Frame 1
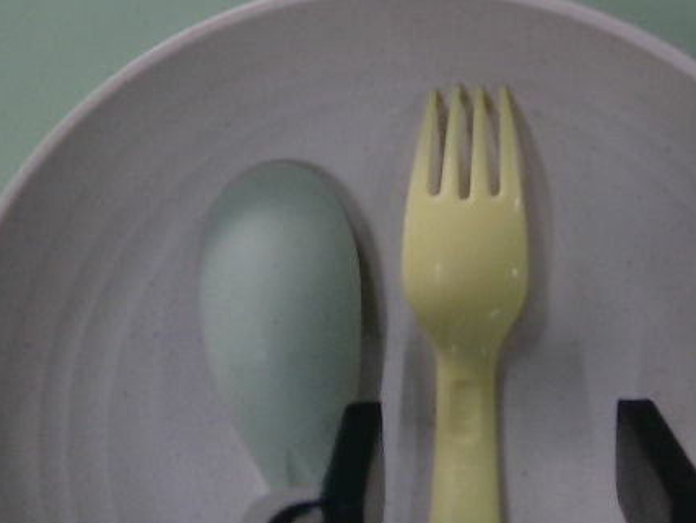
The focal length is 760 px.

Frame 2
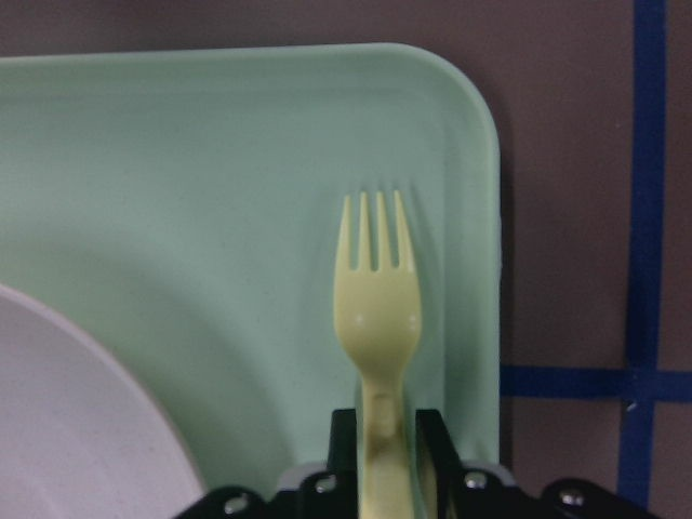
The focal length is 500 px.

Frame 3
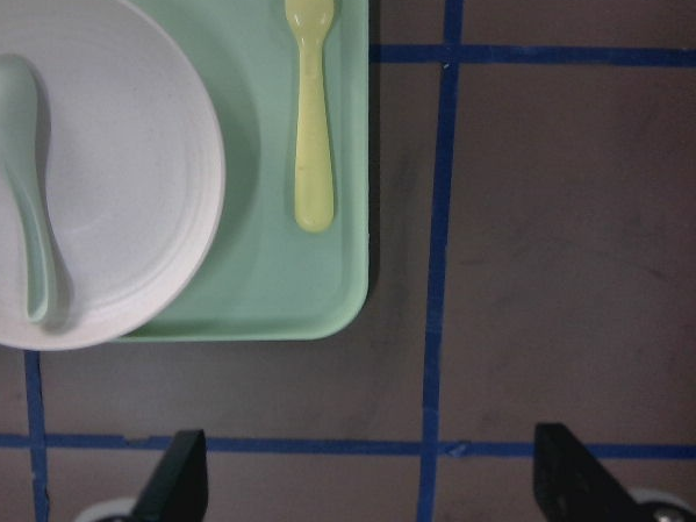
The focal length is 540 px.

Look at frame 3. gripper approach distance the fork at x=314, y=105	14.8 cm
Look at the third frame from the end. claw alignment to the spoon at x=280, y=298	left 4.5 cm; up 3.2 cm
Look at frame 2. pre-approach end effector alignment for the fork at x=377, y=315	left 0.3 cm; up 4.2 cm
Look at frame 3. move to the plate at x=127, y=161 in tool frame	left 12.6 cm; up 8.9 cm; forward 15.3 cm
